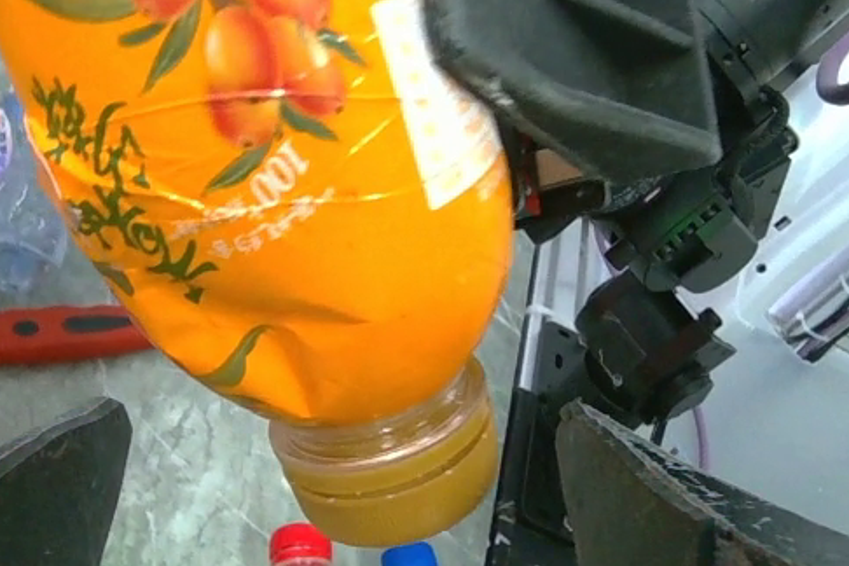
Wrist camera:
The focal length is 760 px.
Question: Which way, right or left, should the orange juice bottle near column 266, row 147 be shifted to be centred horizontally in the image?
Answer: Right

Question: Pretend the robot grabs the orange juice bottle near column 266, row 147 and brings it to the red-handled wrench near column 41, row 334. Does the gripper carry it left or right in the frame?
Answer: Left

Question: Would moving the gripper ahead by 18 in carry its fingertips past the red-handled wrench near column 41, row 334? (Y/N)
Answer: Y

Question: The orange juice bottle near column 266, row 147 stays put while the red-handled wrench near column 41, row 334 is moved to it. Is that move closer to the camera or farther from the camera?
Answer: Closer

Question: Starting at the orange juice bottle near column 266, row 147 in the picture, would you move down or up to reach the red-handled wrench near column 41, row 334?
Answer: Down

